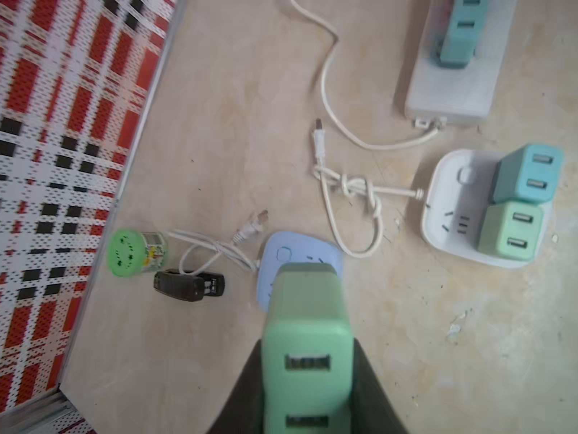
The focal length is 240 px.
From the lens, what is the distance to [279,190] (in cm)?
34.1

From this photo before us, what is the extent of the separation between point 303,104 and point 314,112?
0.070ft

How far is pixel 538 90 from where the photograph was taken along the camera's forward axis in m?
0.228

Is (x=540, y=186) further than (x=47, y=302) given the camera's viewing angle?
No

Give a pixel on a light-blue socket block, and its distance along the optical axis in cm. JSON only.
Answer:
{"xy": [293, 251], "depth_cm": 29.4}

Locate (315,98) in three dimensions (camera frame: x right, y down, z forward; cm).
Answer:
(3.8, -15.1, 33.0)

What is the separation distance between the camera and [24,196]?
41.5 cm

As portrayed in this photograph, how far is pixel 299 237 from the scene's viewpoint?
29.3 cm

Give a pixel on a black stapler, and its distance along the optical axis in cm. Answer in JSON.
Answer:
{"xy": [188, 285], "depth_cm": 33.3}

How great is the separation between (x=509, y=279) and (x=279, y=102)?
34.0cm

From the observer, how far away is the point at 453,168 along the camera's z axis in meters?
0.229

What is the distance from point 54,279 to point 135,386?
0.797ft

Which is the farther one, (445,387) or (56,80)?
(56,80)

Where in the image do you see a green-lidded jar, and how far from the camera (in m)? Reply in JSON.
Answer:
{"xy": [132, 254], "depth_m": 0.378}

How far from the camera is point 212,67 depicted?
0.411 meters

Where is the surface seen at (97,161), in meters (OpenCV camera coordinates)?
(-0.354, -0.097, 0.484)

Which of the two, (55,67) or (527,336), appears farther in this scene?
(55,67)

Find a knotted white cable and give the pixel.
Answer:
[353,187]

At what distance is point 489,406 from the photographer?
0.226m

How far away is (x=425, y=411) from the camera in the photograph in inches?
9.80

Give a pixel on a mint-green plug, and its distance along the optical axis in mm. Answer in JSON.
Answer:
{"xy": [306, 337], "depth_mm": 66}

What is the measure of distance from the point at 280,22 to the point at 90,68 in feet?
1.066
